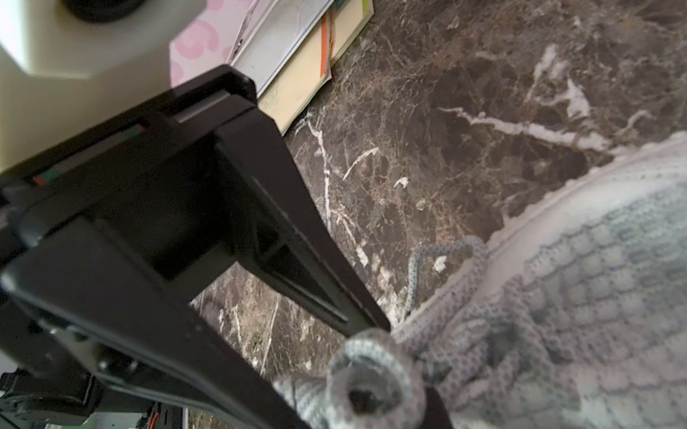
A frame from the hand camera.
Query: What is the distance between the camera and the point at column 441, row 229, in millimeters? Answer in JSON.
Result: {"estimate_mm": 207}
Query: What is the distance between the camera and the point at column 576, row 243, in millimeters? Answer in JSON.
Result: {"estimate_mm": 113}
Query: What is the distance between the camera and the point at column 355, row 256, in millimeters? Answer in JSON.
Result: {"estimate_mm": 263}
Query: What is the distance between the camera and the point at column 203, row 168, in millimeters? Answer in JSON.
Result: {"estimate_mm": 135}
